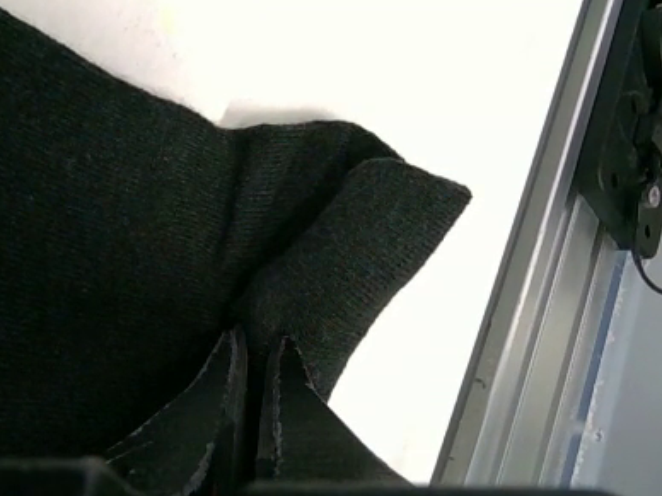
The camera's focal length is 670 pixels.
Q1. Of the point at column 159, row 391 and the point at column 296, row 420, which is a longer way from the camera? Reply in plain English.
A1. Depth comparison of the point at column 159, row 391 and the point at column 296, row 420: the farther is the point at column 159, row 391.

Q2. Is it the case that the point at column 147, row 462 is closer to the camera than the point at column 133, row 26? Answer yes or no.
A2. yes

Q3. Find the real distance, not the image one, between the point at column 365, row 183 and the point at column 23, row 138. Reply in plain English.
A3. Between the point at column 365, row 183 and the point at column 23, row 138, the distance is 7.9 cm.

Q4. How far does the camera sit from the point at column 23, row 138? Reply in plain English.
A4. The distance between the lens and the point at column 23, row 138 is 12.6 cm.

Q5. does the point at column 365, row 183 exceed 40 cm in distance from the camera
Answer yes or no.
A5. no

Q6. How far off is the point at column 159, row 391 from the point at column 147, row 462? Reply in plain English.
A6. In the real scene, the point at column 147, row 462 and the point at column 159, row 391 are separated by 7.2 cm, point to point.

